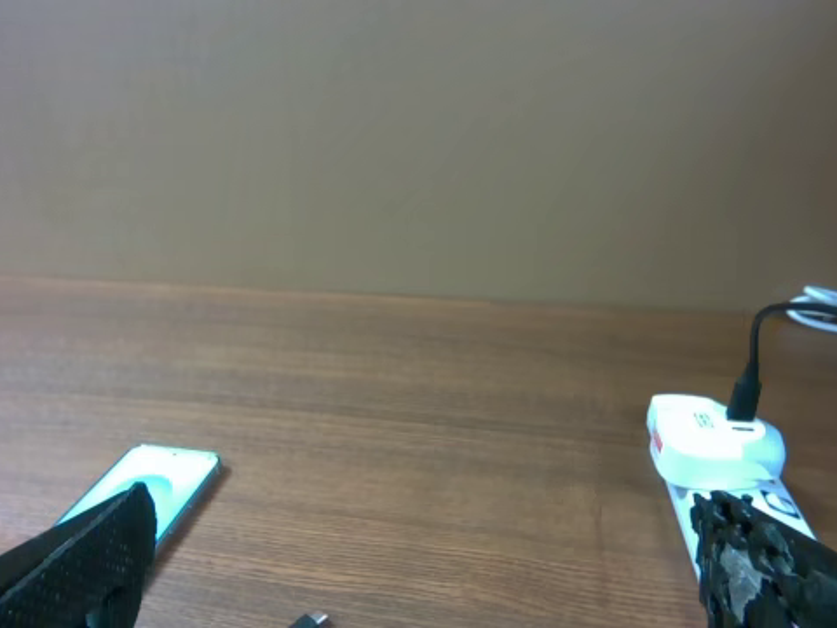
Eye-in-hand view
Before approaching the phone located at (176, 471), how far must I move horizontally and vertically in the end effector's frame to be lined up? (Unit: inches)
6.5 inches left / 6.9 inches down
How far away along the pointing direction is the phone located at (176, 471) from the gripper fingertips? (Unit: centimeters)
approximately 21.7 centimeters
